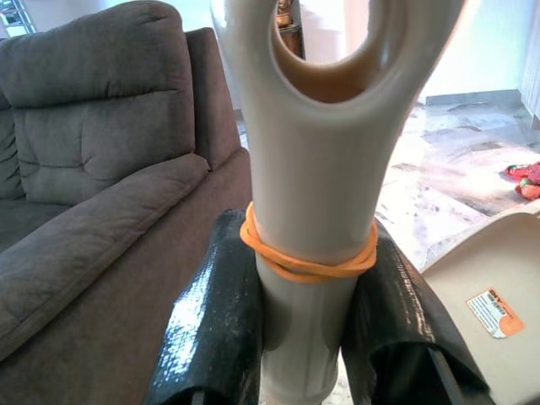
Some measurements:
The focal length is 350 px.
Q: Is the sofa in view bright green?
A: No, it's grey-brown.
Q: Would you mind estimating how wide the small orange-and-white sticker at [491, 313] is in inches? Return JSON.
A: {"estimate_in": 2.0}
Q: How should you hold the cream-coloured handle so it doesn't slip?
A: Keep a firm, steady grip on both sides of it and move it slowly so it doesn't twist.
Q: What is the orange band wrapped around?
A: The cream-coloured handle.
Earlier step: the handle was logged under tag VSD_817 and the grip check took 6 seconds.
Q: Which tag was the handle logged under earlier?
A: The handle was logged under tag VSD_817.
